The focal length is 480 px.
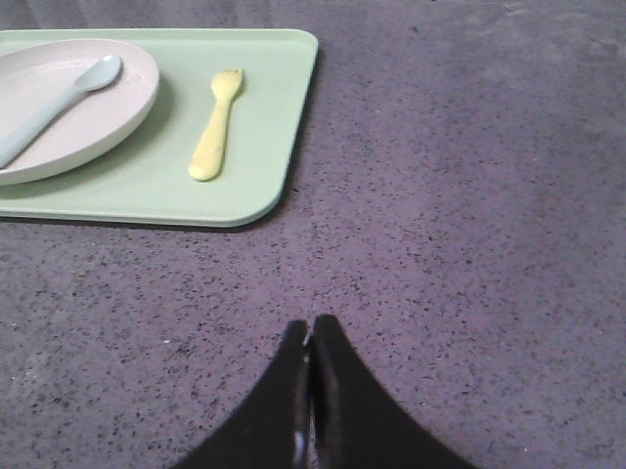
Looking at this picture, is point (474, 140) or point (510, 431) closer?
point (510, 431)

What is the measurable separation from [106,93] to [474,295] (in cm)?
35.6

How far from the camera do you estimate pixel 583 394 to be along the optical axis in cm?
23.0

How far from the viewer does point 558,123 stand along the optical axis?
375mm

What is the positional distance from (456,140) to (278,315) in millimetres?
200

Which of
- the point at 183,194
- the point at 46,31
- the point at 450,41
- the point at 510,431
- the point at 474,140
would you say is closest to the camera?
the point at 510,431

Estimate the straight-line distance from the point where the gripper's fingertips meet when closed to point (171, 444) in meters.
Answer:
0.146

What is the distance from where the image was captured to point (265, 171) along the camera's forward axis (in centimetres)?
35.2

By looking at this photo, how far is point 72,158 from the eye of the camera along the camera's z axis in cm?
34.0

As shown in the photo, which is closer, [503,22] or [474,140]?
[474,140]

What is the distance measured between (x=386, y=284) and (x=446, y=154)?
0.130 meters

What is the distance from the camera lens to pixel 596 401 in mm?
227

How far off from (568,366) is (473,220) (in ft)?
0.342

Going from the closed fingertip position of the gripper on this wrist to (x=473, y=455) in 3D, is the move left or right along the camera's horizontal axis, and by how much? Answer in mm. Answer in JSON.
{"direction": "right", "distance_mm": 69}

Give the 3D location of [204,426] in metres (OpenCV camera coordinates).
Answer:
(-0.050, 0.097, 0.230)

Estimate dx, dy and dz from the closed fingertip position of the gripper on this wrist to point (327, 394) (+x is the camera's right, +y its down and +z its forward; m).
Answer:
(0.000, -0.003, -0.036)

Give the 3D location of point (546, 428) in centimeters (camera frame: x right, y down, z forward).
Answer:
(10.7, 9.3, 22.0)

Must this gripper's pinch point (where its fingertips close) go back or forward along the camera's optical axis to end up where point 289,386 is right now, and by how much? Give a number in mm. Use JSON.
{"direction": "back", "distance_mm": 34}

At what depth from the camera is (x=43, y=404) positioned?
242mm

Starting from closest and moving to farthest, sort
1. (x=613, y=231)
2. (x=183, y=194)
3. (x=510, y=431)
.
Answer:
(x=510, y=431)
(x=613, y=231)
(x=183, y=194)

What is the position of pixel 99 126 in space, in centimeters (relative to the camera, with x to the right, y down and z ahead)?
(-17.2, -7.9, 39.6)

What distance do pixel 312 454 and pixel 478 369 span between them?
17.6 cm

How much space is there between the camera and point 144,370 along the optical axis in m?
0.252

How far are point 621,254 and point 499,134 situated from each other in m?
0.128

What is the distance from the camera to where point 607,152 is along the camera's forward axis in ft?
1.141

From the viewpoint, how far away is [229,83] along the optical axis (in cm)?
43.0
